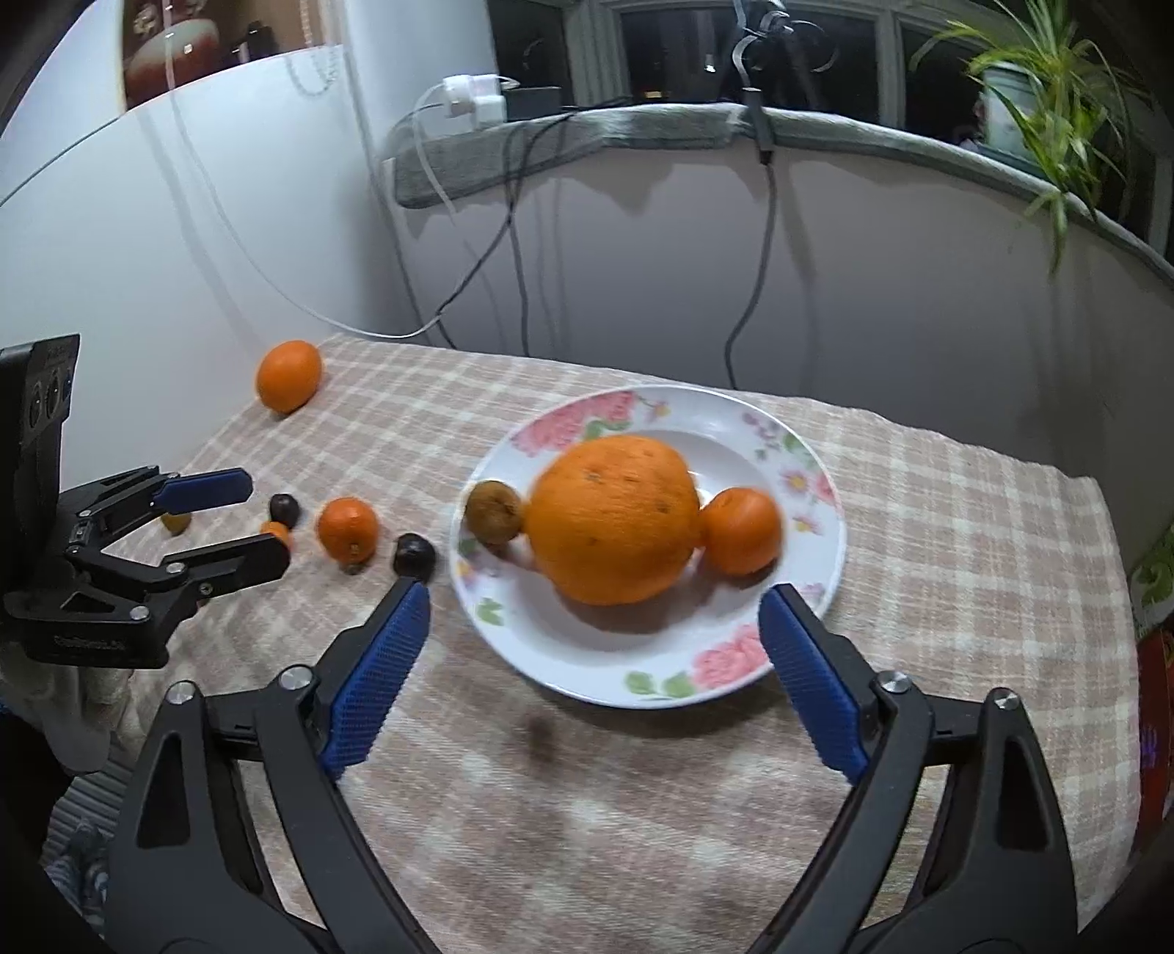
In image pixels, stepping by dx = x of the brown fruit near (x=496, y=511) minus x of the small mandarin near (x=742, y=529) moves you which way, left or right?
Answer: Left
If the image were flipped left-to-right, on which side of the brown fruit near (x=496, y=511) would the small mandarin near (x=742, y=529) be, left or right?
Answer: Left
